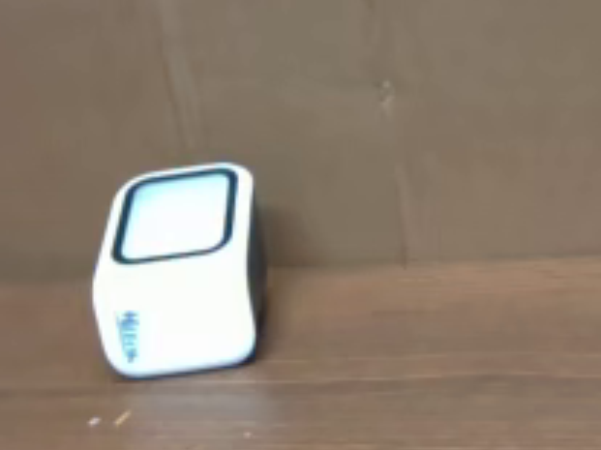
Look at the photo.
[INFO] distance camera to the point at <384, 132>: 0.623 m
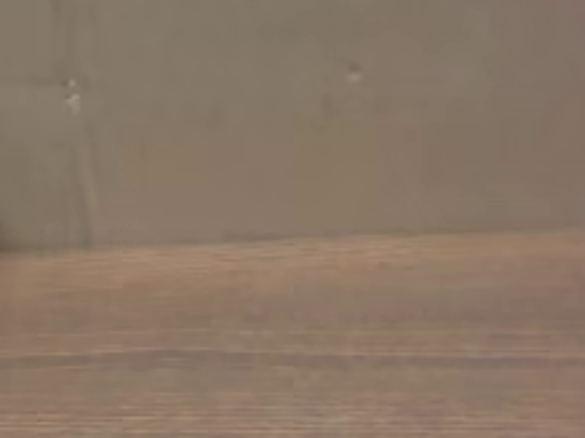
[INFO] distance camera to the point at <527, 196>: 0.620 m
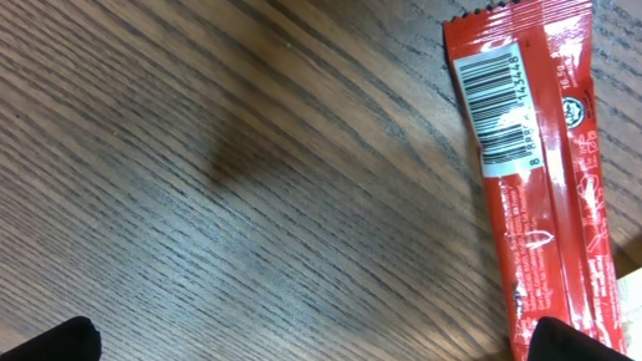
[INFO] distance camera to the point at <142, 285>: 0.140 m
